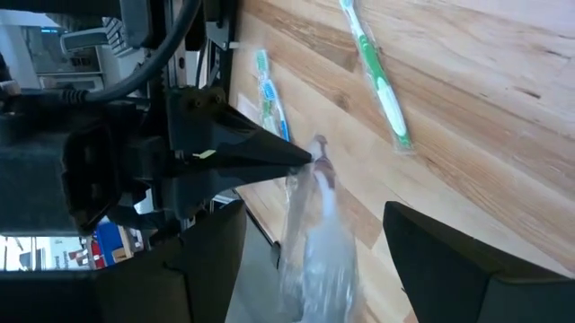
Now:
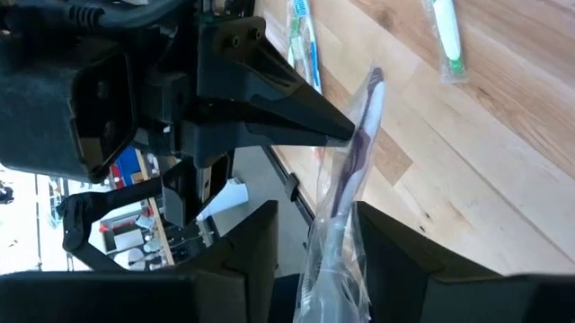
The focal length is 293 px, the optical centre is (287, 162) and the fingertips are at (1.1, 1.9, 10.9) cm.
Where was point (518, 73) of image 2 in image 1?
[455, 145]
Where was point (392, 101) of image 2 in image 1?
[357, 172]
